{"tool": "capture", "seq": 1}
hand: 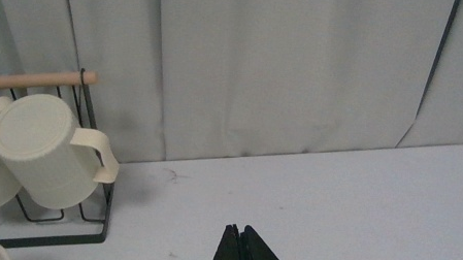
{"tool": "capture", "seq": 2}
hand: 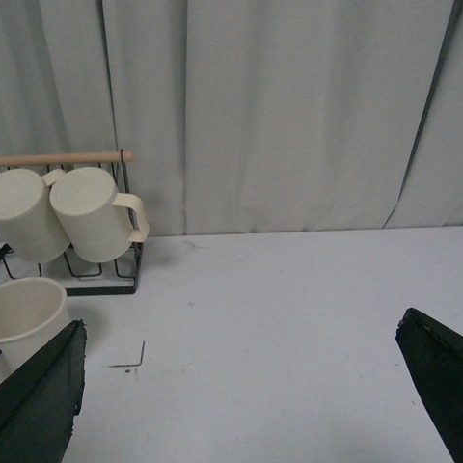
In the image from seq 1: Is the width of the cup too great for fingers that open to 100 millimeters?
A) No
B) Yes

A

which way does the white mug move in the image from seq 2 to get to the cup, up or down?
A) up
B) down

A

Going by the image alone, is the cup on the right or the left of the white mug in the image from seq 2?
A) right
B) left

A

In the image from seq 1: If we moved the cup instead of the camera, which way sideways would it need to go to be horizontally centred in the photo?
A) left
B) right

B

